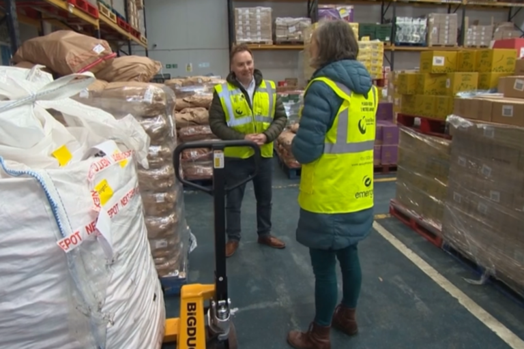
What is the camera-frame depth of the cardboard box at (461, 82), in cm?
349.0
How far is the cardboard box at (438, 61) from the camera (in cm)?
374.2
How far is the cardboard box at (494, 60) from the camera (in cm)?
348.8
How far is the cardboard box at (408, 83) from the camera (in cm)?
406.2
